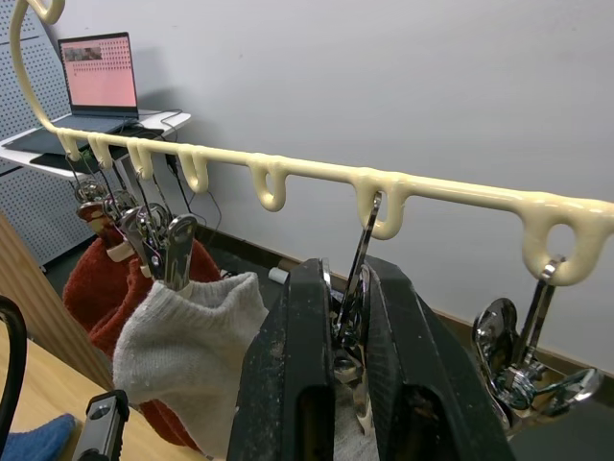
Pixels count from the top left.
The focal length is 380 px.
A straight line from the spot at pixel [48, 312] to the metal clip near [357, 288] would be 555 millimetres long.
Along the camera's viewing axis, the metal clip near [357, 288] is 91 millimetres out.
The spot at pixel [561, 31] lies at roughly 612 millimetres from the camera.
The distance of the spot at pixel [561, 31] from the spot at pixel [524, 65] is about 70 millimetres.
